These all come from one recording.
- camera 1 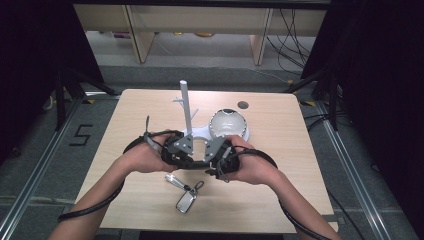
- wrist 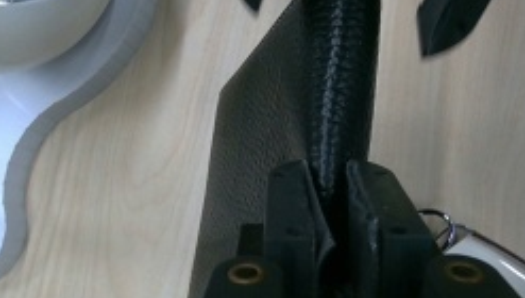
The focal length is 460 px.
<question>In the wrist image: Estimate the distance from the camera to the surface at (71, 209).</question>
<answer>251mm.</answer>
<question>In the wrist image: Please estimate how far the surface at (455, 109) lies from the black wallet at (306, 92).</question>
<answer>159mm.</answer>
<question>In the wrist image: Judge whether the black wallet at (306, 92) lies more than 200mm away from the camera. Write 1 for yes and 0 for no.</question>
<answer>0</answer>
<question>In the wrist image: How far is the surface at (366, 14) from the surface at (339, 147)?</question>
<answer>27mm.</answer>
